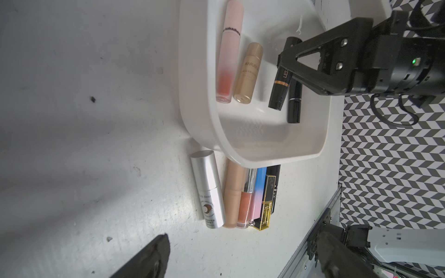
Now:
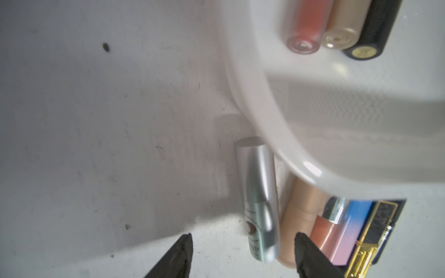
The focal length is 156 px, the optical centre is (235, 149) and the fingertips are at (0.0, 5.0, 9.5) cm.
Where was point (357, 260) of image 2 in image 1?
[264, 213]
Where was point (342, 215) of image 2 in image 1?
[253, 187]
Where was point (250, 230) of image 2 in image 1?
[207, 210]
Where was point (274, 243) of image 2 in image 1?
[222, 214]
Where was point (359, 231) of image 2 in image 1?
[262, 195]
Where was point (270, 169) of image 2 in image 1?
[214, 169]
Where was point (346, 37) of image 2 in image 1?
[246, 99]
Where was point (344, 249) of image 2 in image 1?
[257, 208]
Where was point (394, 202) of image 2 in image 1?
[274, 175]
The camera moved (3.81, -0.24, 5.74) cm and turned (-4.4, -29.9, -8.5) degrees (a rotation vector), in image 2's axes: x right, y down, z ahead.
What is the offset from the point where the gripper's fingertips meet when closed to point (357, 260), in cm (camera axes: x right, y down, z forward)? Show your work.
Same point in image 1: (264, 213)
Lens distortion: small
Corrected for the turn = (264, 213) rotated by (4.4, 29.9, 8.5) degrees = (351, 225)
Disparity in y = 225 - 260 = -35 px
Pixels from centre = 225 - 149 = 76 px
Depth = (focal length * move down - pixels from centre * move ahead) / disparity = (156 * (-0.24) - 76 * 5.74) / (-35) = (-37.44 - 436.24) / (-35) = -473.68 / (-35) = 13.5 cm
Right of the camera ~ 10.5 cm
Down from the camera ~ 9.0 cm
Offset = (right, down, depth) - fingertips = (10.5, 9.0, 13.5) - (0.0, 5.0, 9.5) = (10.5, 4.0, 4.0) cm
Would closing now pinch that exact spot? no
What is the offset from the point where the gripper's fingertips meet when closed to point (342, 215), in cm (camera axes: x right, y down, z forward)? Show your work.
Same point in image 1: (253, 187)
Lens distortion: small
Corrected for the turn = (253, 187) rotated by (4.4, 29.9, 8.5) degrees = (342, 191)
Disparity in y = 191 - 215 = -24 px
Pixels from centre = 191 - 149 = 42 px
Depth = (focal length * move down - pixels from centre * move ahead) / disparity = (156 * (-0.24) - 42 * 5.74) / (-24) = (-37.44 - 241.08) / (-24) = -278.52 / (-24) = 11.6 cm
Right of the camera ~ 7.9 cm
Down from the camera ~ 4.6 cm
Offset = (right, down, depth) - fingertips = (7.9, 4.6, 11.6) - (0.0, 5.0, 9.5) = (7.9, -0.4, 2.1) cm
Would closing now pinch that exact spot? no
